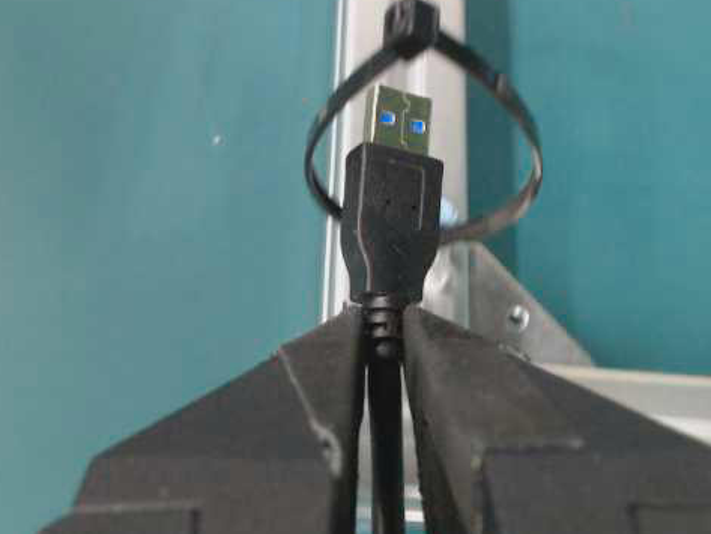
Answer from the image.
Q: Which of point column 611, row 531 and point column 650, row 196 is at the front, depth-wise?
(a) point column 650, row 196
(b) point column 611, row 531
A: (b)
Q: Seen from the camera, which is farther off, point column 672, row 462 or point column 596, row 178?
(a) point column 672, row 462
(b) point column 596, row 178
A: (b)
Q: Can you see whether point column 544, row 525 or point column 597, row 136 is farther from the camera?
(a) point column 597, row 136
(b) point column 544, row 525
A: (a)
